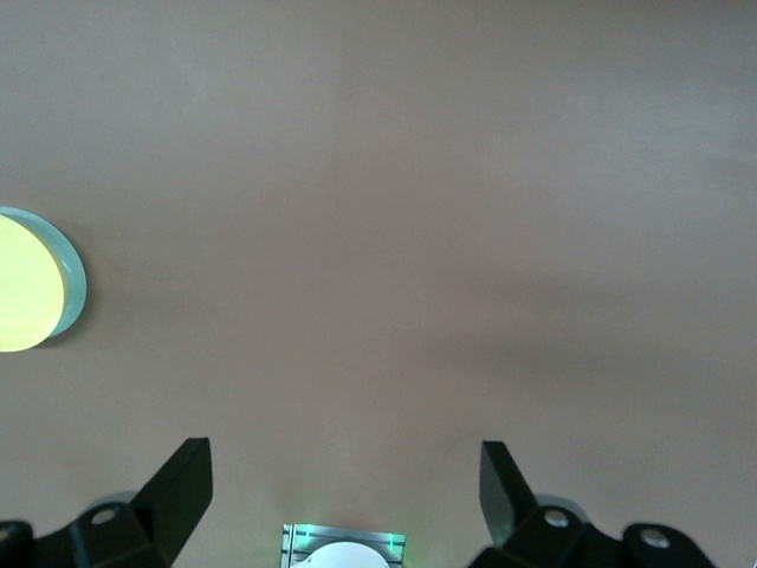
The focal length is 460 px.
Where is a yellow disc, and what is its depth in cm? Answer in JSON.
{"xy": [26, 285], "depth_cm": 58.3}
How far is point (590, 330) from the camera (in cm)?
63.2
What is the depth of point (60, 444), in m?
0.680
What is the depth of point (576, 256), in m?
0.604
